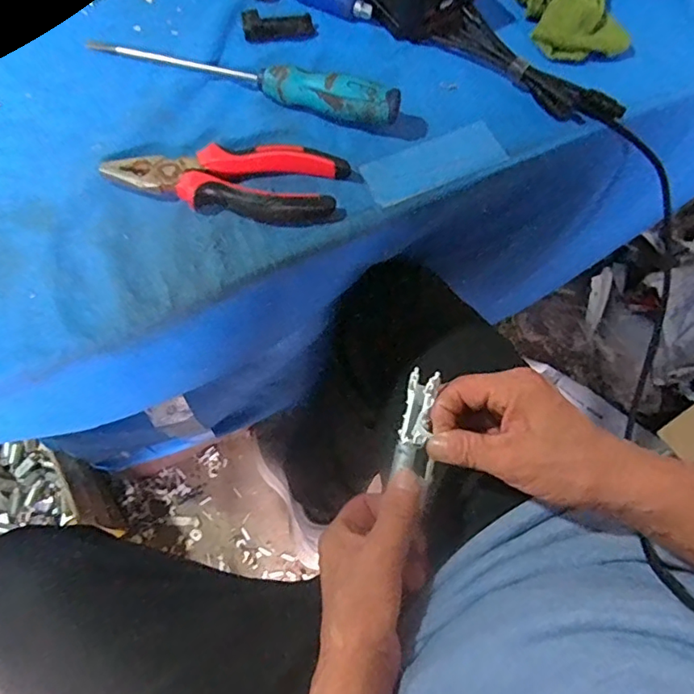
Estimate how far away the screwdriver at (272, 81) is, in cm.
41.4
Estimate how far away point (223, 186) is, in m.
0.368
